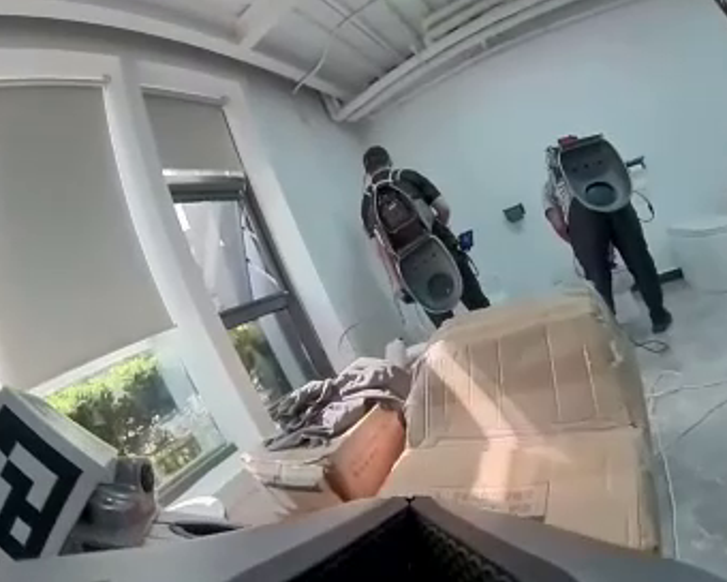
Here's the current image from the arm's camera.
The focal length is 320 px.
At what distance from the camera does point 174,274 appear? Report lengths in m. 1.40 m
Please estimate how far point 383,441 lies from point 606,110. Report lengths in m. 3.00 m
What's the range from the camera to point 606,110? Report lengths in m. 2.10 m
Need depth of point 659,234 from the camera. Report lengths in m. 2.04 m
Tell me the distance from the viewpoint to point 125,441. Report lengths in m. 1.22 m
